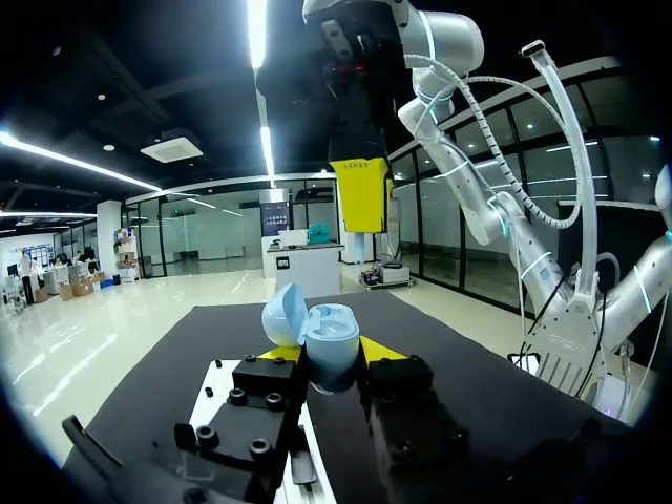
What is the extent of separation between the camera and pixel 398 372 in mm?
72

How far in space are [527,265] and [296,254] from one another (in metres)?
2.260

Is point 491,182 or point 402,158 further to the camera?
point 402,158

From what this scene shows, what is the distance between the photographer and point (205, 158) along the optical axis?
11.352 ft

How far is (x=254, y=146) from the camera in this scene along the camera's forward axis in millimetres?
3499

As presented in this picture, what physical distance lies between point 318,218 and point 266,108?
294.5 centimetres

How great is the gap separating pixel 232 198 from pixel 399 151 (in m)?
3.899

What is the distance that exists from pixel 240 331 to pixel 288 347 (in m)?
0.456

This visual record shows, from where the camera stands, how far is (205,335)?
1.437 ft

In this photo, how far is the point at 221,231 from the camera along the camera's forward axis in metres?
4.754

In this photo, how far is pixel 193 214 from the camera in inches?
180.76

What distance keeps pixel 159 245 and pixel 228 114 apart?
13.341ft

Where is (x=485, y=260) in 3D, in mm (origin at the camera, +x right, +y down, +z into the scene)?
(1829, 62, 2336)

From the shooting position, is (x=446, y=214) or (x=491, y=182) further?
(x=446, y=214)

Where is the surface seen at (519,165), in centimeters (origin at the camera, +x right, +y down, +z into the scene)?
(199.3, -100.5, 169.0)

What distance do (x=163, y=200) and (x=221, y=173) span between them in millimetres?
1950

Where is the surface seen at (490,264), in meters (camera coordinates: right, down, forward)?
(1.852, 0.099, 2.251)

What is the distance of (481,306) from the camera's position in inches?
84.37

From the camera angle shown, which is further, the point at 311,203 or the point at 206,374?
the point at 311,203

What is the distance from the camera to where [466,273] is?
2636 millimetres

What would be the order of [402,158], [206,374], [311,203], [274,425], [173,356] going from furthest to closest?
1. [311,203]
2. [402,158]
3. [173,356]
4. [206,374]
5. [274,425]

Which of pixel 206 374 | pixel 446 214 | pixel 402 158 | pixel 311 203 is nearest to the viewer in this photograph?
pixel 206 374

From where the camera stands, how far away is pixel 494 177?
2117 millimetres
